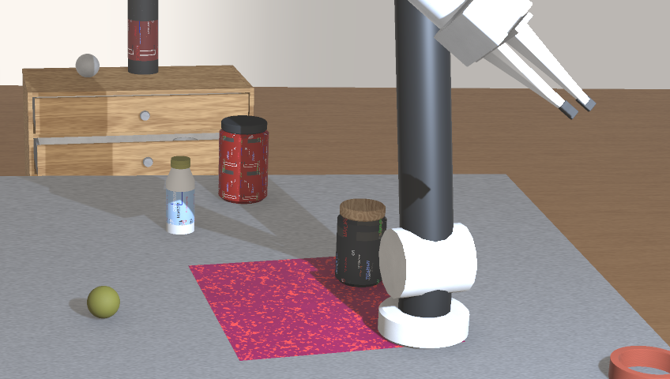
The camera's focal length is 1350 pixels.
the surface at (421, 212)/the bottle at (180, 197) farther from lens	the bottle at (180, 197)
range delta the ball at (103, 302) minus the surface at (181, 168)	-0.33 m
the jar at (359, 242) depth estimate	1.89 m
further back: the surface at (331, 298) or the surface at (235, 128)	the surface at (235, 128)
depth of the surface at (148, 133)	3.73 m
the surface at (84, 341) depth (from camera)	1.69 m
